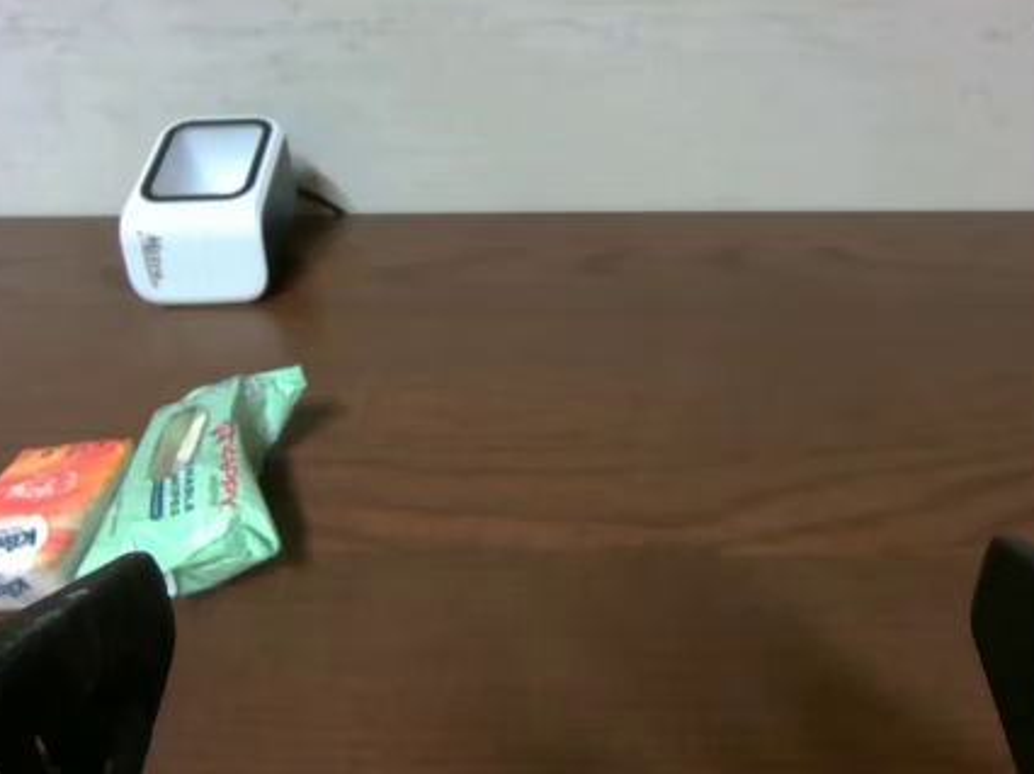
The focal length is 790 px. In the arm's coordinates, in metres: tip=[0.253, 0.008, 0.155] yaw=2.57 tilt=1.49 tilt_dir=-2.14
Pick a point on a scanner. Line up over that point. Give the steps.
Scanner: at (207, 209)
Where the gripper would land: below the picture
Gap right in the picture: about -0.214 m
Gap up in the picture: about 0.376 m
Picture right, in the arm's axes = (cos(yaw), sin(yaw)) = (cos(2.57), sin(2.57)) = (-0.841, 0.541)
Picture up, in the arm's axes = (-sin(yaw), cos(yaw)) = (-0.541, -0.841)
Move = gap right * picture right + gap up * picture up = -0.214 * (-0.841, 0.541) + 0.376 * (-0.541, -0.841) = (-0.023, -0.432) m
New position = tip + move = (0.253, 0.008) + (-0.023, -0.432) = (0.230, -0.424) m
Distance to move = sqrt((-0.023)^2 + (-0.432)^2) = 0.433 m
Lined up before moving (within 0.02 m)? 0.433 >= 0.02, so no
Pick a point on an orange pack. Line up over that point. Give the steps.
Orange pack: at (20, 525)
Where the gripper would land: below the picture
Gap right in the picture: about -0.206 m
Gap up in the picture: about 0.153 m
Picture right, in the arm's axes = (cos(yaw), sin(yaw)) = (cos(2.57), sin(2.57)) = (-0.841, 0.541)
Picture up, in the arm's axes = (-sin(yaw), cos(yaw)) = (-0.541, -0.841)
Move = gap right * picture right + gap up * picture up = -0.206 * (-0.841, 0.541) + 0.153 * (-0.541, -0.841) = (0.090, -0.240) m
New position = tip + move = (0.253, 0.008) + (0.090, -0.240) = (0.343, -0.232) m
Distance to move = sqrt(0.090^2 + (-0.240)^2) = 0.256 m
Lined up before moving (within 0.02 m)? 0.256 >= 0.02, so no
